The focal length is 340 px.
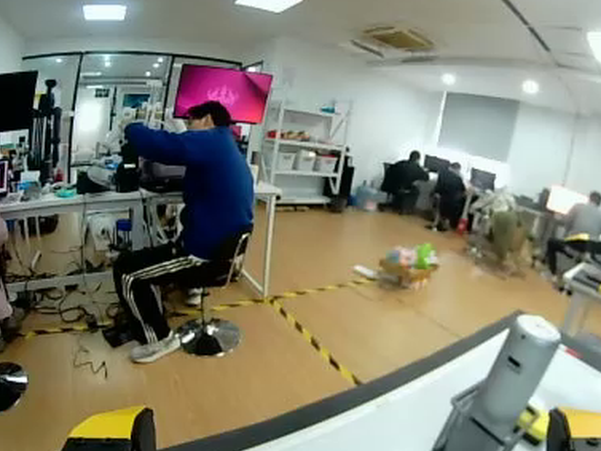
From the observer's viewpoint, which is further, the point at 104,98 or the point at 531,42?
the point at 104,98

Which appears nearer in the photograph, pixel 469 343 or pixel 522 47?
pixel 469 343

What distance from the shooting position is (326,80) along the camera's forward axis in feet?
15.938

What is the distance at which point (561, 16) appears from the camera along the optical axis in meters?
1.763

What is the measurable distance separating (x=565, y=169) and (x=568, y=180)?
0.173 meters

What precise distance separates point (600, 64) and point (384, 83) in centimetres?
348.7

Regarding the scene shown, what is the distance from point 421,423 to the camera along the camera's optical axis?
0.349 m

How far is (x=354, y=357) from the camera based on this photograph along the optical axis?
1.703 meters

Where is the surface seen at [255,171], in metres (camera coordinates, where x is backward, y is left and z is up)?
(-2.034, 0.276, 0.331)

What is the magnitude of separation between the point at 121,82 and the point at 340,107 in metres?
3.603

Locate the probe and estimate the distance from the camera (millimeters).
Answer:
[499, 388], 229 millimeters

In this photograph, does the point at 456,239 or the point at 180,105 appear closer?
the point at 180,105

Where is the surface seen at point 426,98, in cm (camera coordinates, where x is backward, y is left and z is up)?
(-554.0, -218.2, 238.9)

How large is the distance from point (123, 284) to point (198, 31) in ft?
14.883

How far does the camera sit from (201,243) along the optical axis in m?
1.435

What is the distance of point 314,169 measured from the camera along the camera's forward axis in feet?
16.259

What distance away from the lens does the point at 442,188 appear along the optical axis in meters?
4.937

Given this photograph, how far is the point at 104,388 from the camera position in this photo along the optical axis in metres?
1.224
